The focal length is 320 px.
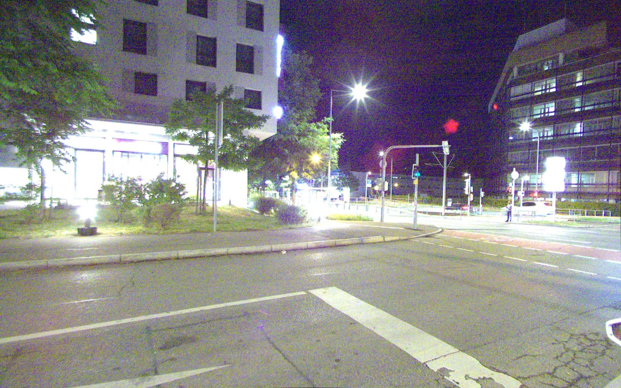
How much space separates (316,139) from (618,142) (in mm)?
46976

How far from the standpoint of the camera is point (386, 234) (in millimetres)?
10851

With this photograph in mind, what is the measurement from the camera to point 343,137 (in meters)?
35.2

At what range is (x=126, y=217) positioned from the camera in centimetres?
1131

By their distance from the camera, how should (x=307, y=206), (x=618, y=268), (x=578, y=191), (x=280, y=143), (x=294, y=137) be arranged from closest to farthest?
(x=618, y=268), (x=307, y=206), (x=294, y=137), (x=280, y=143), (x=578, y=191)

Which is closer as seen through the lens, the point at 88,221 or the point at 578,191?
the point at 88,221

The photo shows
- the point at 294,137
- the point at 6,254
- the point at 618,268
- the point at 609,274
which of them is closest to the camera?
the point at 6,254

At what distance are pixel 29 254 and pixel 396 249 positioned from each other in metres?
7.95

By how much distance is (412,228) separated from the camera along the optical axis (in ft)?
45.1

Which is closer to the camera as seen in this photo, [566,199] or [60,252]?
[60,252]

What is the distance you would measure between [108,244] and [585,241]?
49.6ft

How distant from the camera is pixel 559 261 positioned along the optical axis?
7.53 meters

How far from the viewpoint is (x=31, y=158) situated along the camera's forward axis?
8.84 metres

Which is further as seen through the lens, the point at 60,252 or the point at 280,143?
the point at 280,143

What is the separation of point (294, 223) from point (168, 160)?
11.4m

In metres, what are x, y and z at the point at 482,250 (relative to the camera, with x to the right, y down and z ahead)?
(4.72, 1.45, 8.85)

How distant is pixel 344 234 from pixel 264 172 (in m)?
33.3

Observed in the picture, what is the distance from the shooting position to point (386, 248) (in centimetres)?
864

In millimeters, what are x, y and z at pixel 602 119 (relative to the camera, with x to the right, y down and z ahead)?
(44221, -11370, 48702)

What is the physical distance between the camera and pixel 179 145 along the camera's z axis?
1989cm

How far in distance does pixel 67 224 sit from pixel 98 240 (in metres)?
2.89

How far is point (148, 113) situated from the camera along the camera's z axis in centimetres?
1893

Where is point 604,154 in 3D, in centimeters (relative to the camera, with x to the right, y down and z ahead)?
(4243, -588, 4640)
